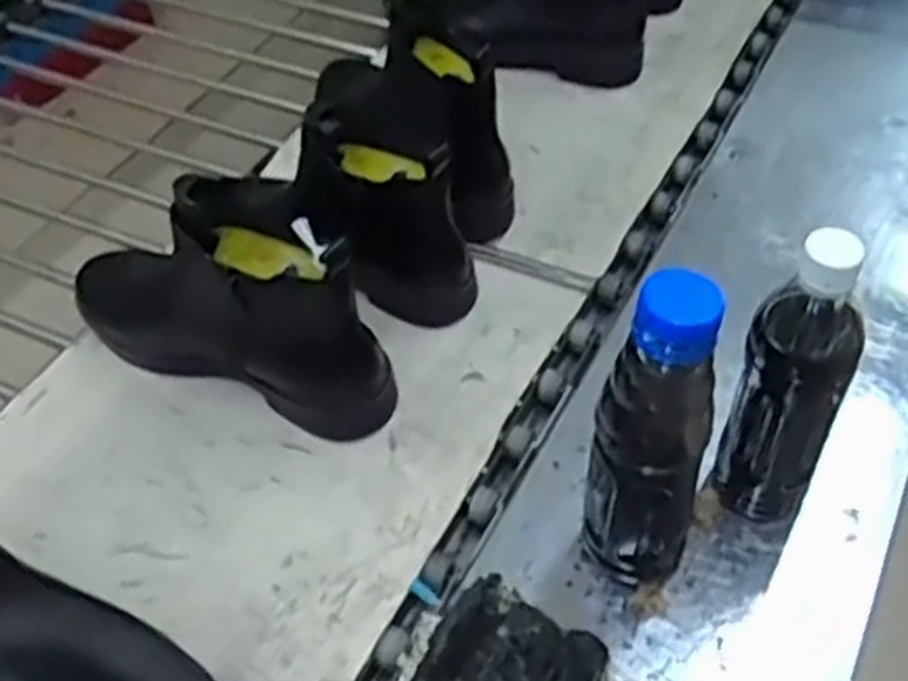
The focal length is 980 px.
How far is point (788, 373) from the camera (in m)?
0.534
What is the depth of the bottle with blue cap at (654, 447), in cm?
53.2
